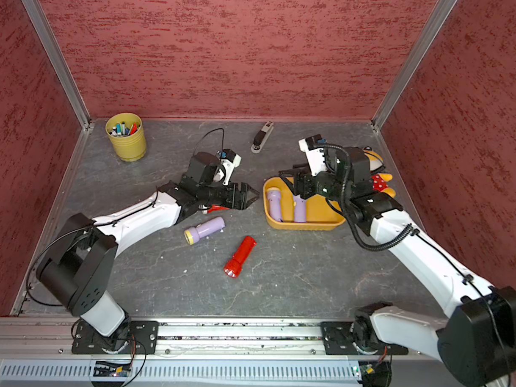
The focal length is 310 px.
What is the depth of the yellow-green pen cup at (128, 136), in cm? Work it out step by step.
Physical size ≈ 11.1 cm
Edges: (113, 144), (143, 129)
Size in pixels = √((143 − 113)² + (144 − 129)²) = 34 px
Distance from the camera = focal length × physical size ÷ size in pixels = 310 × 11.1 ÷ 34 = 101.2 cm
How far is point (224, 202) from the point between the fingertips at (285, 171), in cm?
18.4
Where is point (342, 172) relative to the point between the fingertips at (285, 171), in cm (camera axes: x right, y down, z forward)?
7.4, -1.3, -19.7
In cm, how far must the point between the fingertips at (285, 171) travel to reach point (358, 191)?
22.1
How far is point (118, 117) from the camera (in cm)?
102.8
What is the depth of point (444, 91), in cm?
91.6
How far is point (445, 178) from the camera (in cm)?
91.2
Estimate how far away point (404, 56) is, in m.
1.045
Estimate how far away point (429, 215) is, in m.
0.981
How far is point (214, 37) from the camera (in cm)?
97.7
